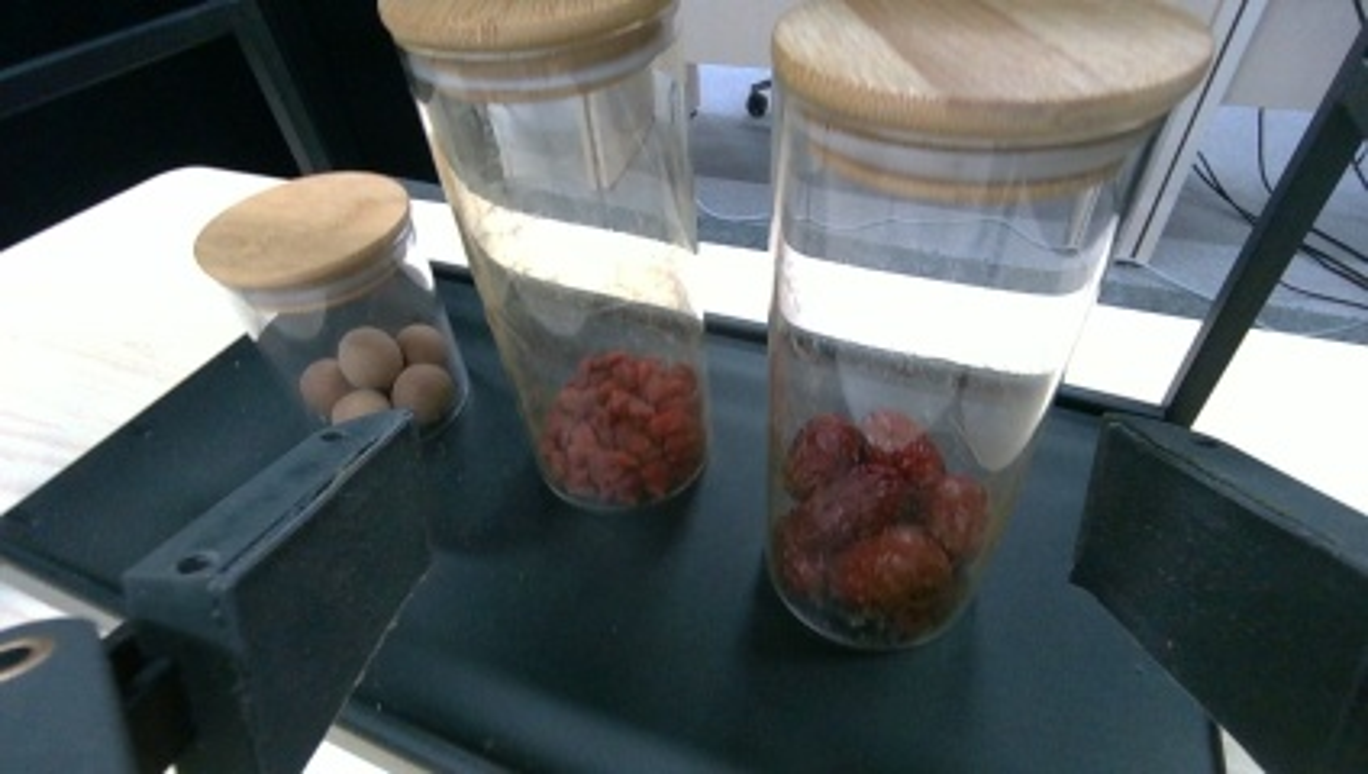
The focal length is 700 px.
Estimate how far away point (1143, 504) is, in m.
0.08
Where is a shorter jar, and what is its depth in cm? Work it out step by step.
Pixel: (301, 249)
Opposite edges: (256, 342), (431, 284)
Size in pixels = sqrt((431 - 256)^2 + (342 - 284)^2) = 184 px
True size: about 5.9 cm
Distance = focal length * true size / size in pixels = 700 * 5.9 / 184 = 22.4 cm
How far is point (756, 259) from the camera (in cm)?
37.0
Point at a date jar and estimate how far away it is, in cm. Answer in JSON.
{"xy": [972, 108], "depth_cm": 9.5}
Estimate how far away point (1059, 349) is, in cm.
13.6
